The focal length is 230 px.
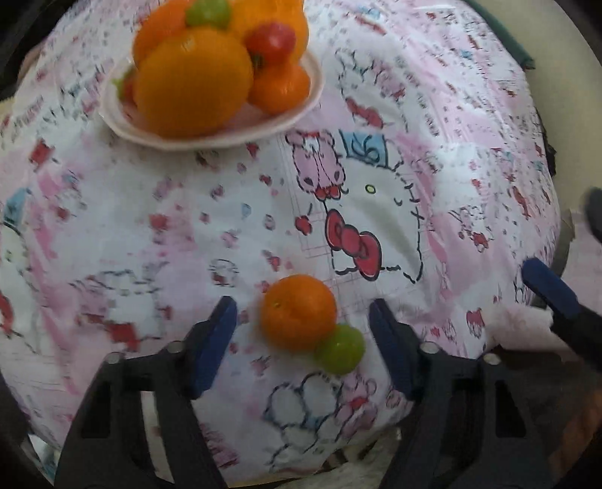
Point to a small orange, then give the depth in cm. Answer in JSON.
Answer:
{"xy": [298, 311], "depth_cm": 11.2}

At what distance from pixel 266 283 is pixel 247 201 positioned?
2.20 inches

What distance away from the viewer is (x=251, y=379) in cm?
12.3

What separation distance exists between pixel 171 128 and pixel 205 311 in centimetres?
11.2

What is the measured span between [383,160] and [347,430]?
0.224 m

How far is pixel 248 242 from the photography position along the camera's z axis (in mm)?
148

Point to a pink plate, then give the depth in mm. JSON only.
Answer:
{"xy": [301, 109], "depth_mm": 150}

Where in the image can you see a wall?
[557, 75]

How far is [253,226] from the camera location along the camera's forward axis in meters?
0.151

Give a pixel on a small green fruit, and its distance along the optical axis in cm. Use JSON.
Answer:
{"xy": [341, 353], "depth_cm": 12.5}

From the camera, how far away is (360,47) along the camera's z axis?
0.732ft

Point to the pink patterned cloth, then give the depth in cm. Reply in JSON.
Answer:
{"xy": [376, 211], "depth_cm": 17.8}

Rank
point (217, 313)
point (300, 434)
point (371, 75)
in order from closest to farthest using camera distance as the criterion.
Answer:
point (217, 313), point (300, 434), point (371, 75)

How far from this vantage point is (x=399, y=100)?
0.220 m

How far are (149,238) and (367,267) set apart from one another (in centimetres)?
15.4

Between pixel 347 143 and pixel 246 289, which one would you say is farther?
pixel 347 143

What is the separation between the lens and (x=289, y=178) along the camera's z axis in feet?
0.539

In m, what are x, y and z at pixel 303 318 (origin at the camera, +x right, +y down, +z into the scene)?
(0.001, 0.038, 0.112)

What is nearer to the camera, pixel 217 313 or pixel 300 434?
pixel 217 313

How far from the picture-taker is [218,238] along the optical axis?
0.141 m

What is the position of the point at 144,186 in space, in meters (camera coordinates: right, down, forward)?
(-0.109, -0.038, 0.130)

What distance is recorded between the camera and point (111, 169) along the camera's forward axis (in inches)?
4.71
